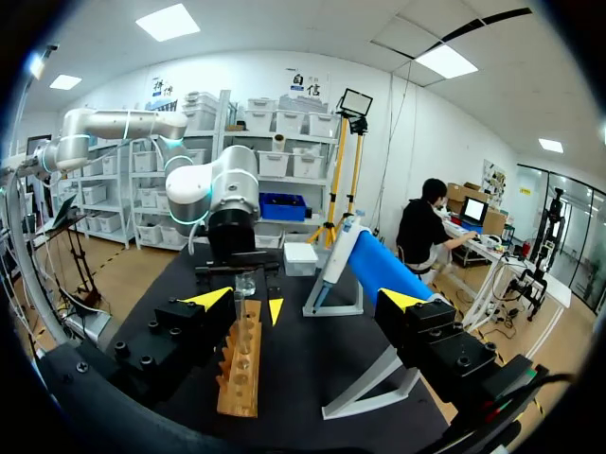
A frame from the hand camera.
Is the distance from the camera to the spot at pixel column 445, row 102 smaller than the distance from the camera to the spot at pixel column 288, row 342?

no

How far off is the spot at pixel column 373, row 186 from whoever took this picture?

256 cm from the camera.

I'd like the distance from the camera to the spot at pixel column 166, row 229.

Depth: 185 cm.

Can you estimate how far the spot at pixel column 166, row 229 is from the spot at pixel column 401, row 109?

Around 342 cm.

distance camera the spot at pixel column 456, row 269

About 228 cm.

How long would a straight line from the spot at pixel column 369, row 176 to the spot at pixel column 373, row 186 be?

Looks like 15 cm.

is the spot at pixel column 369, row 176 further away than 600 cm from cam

no

